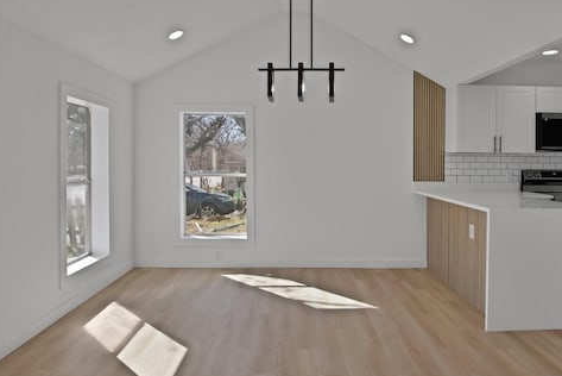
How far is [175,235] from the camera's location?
5.47m

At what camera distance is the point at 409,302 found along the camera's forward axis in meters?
4.10

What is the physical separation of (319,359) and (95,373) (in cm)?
136

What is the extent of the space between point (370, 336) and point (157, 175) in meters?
3.23

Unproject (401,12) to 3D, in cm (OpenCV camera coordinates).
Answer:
(109, -158, 400)

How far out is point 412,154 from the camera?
5.38m

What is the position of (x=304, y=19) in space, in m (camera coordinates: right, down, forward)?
(0.29, -2.03, 5.38)

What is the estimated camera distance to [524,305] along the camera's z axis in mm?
3415

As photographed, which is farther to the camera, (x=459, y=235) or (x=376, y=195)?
(x=376, y=195)

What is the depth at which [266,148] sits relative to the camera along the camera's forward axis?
17.7 feet

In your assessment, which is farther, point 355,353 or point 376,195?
point 376,195

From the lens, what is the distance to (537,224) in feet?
11.2

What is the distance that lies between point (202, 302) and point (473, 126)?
3.45 m

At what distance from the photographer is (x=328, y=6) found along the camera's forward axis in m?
4.82

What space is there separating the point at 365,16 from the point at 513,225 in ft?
8.15

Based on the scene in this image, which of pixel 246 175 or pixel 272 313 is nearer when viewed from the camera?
pixel 272 313

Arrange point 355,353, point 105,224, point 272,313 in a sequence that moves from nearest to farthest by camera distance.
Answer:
point 355,353
point 272,313
point 105,224

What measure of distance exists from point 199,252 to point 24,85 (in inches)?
111

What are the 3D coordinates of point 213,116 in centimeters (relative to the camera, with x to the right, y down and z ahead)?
(-82, -88, 553)

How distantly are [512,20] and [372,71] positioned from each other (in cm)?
224

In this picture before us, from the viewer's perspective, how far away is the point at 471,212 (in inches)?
157

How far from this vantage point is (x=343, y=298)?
426cm

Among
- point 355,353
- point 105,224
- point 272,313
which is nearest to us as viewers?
point 355,353
